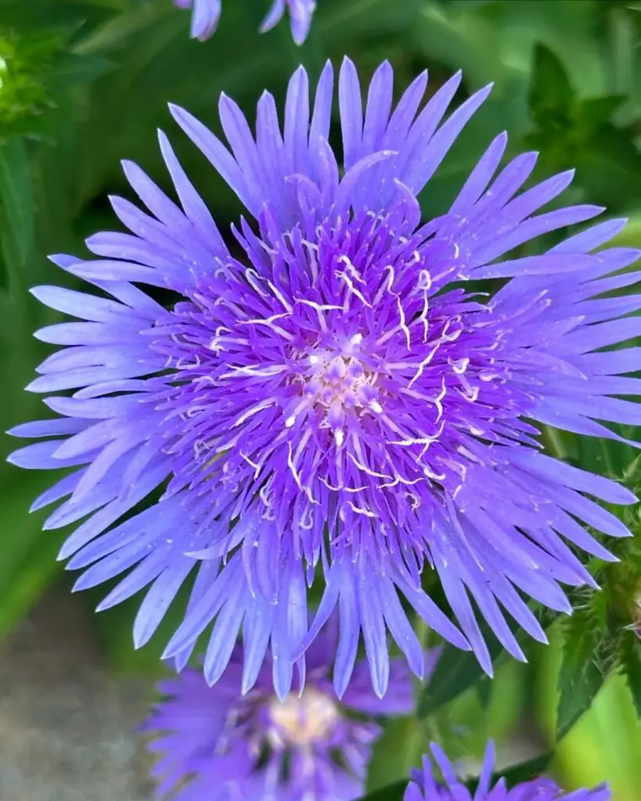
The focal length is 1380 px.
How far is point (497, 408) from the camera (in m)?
0.146
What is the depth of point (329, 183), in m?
0.138
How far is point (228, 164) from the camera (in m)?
0.138
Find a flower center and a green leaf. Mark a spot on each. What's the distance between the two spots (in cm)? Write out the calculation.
Flower center: pixel (337, 385), depth: about 14.8 cm
Green leaf: pixel (582, 666), depth: about 15.1 cm
Difference in the image plane: about 4.1 cm
Depth difference = 15.1 - 14.8 = 0.3 cm
Total distance = sqrt(difference in the image plane^2 + depth difference^2) = sqrt(4.1^2 + 0.3^2) = 4.1 cm
